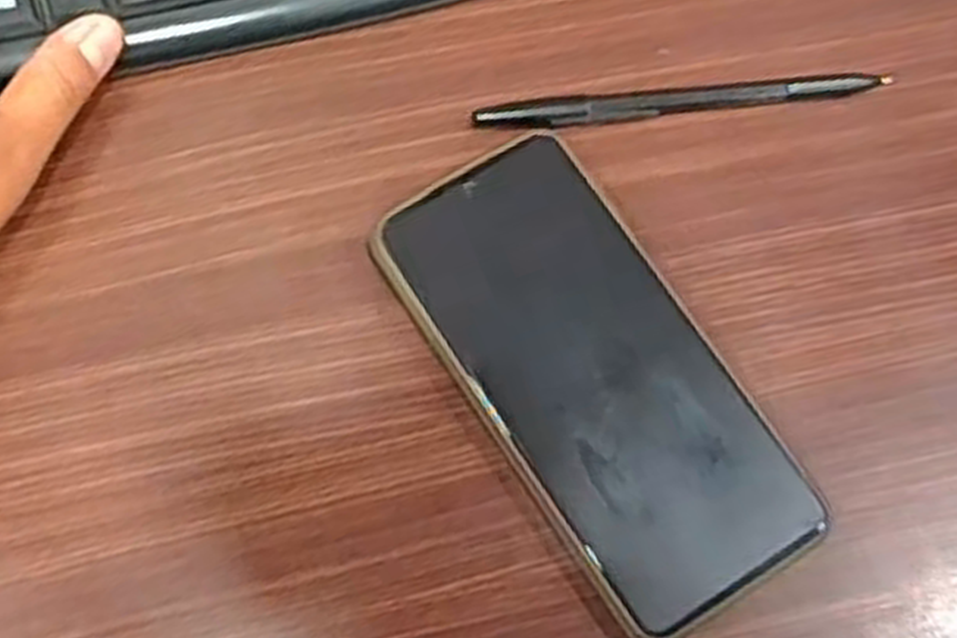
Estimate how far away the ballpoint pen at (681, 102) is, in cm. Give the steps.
Opposite edges: (469, 120), (882, 86)
Physical size across the line of sight ≈ 14.9 cm
Size in pixels = √((882 - 469)² + (120 - 86)²) = 414 px
Focal length ≈ 1090 px
Depth = focal length × physical size / size in pixels = 1090 × 14.9 / 414 = 39.2 cm
